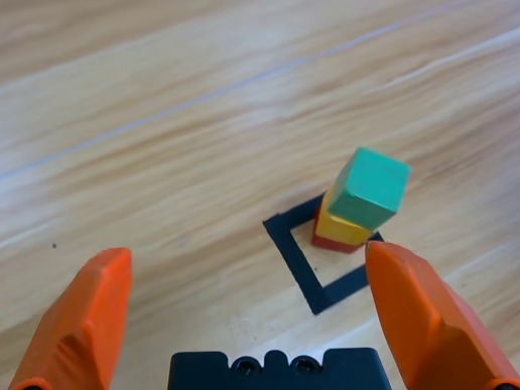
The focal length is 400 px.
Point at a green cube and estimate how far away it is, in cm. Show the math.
Pixel: (370, 187)
Edge pixels: (356, 223), (383, 155)
Size in pixels = sqrt((383 - 356)^2 + (223 - 155)^2) = 73 px
Actual size: about 5.4 cm
Depth = focal length * actual size / size in pixels = 400 * 5.4 / 73 = 29.6 cm
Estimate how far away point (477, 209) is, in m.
0.415
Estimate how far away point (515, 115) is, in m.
0.456
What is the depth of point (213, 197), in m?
0.398
